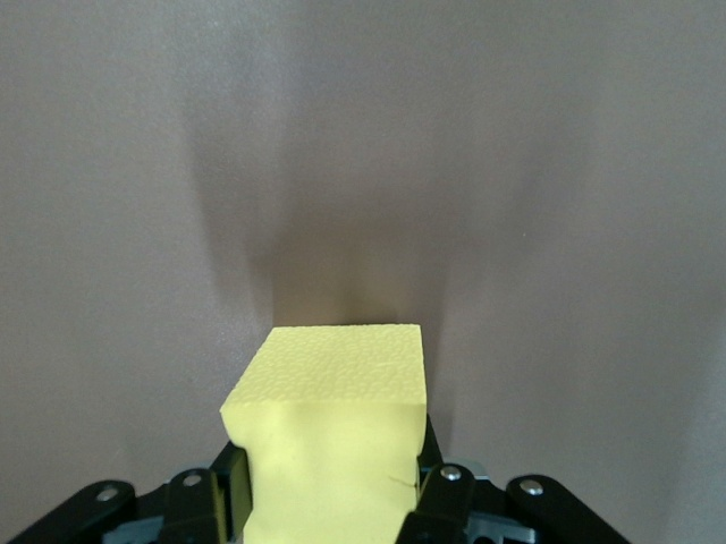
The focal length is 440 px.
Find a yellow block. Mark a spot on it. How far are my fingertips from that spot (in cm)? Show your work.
Where the fingertips would meet: pixel (336, 433), depth ≈ 16.4 cm
Yellow block: pixel (323, 410), depth ≈ 11.9 cm
Ahead = object depth − fingertip depth = 11.9 − 16.4 = -4.5 cm
Right of the fingertips ≈ -0.1 cm
Down from the fingertips ≈ -2.2 cm
Straight-line distance = √(ahead² + right² + down²) = √((-4.5)² + (-0.1)² + (-2.2)²) = 5.0 cm
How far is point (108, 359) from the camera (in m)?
0.18
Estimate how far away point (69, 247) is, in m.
0.16
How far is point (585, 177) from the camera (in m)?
0.17
